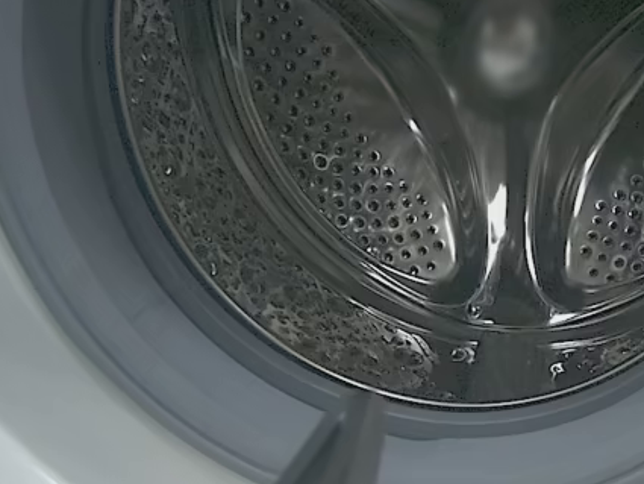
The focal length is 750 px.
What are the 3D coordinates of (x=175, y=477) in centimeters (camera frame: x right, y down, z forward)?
(-6.8, 11.2, 37.9)

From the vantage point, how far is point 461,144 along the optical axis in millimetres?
647

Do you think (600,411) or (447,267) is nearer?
(600,411)

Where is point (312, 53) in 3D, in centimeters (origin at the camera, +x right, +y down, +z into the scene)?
(-0.4, -15.0, 65.6)

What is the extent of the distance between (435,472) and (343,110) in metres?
0.390

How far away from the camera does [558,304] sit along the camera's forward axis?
672 mm

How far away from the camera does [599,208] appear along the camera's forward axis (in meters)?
0.622

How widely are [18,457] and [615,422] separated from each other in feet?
0.917

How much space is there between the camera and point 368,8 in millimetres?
628

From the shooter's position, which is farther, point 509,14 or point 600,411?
point 509,14

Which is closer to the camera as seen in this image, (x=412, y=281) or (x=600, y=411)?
(x=600, y=411)

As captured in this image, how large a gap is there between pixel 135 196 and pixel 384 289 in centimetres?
36.8

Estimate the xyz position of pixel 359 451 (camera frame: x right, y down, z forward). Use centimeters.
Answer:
(0.4, 2.6, 9.3)

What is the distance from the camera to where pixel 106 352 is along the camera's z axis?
0.356 m

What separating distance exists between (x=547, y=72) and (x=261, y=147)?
0.249m

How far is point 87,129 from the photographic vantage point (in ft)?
1.143

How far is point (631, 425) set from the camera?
291 millimetres

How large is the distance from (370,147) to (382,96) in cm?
4.5

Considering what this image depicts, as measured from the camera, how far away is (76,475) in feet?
1.297

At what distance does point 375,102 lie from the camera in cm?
65.7

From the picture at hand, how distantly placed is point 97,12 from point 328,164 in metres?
0.367
